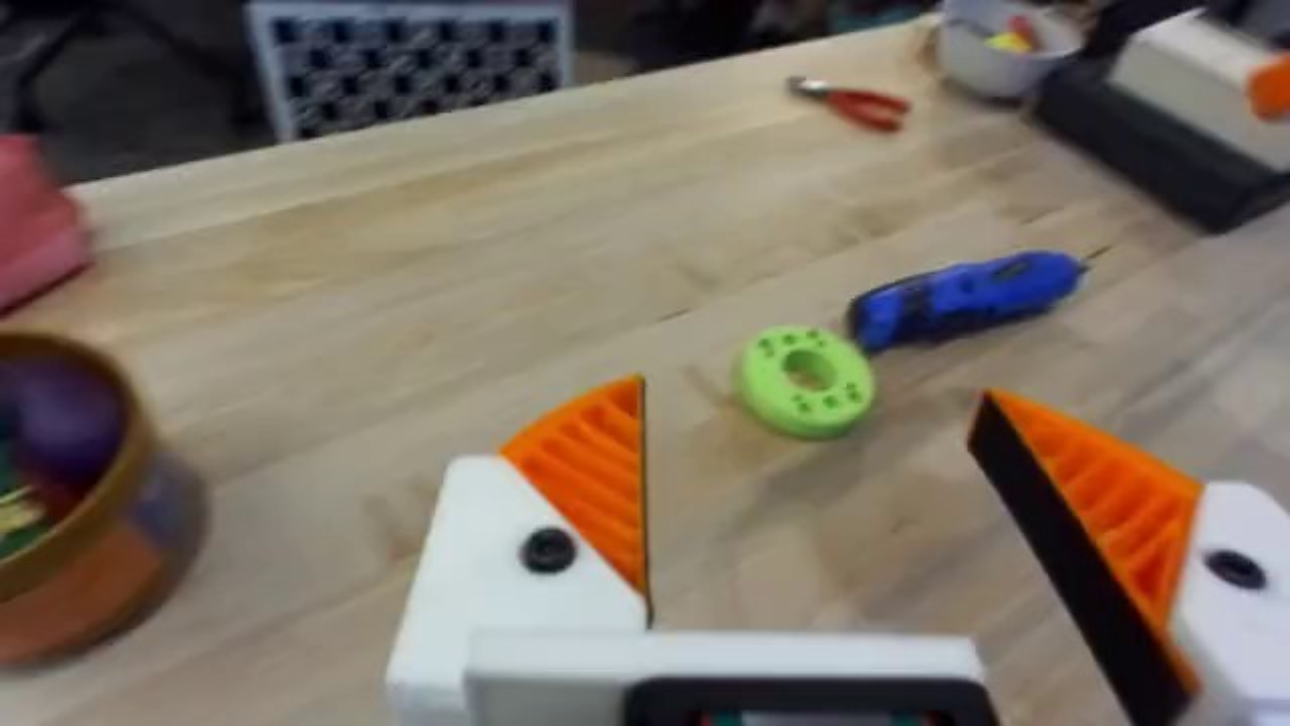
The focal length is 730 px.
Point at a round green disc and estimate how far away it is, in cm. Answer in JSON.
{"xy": [803, 374], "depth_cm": 50.8}
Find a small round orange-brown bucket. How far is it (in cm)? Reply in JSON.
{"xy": [91, 575], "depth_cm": 31.7}
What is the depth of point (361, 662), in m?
0.356
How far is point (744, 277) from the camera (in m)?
0.574
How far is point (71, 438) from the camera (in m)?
0.323
